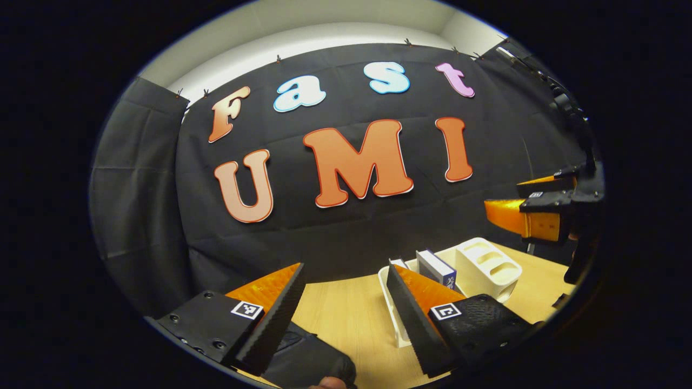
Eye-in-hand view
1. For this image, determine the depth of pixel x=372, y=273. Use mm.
Pixel x=372, y=273 sits about 728 mm away.
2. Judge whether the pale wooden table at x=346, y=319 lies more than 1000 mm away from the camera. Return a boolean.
false
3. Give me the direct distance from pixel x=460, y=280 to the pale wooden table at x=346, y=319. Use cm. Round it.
~40 cm
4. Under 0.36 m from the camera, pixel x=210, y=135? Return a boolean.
false
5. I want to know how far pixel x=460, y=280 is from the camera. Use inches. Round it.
Maybe 16 in.
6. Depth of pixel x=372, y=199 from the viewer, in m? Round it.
The depth is 0.67 m.
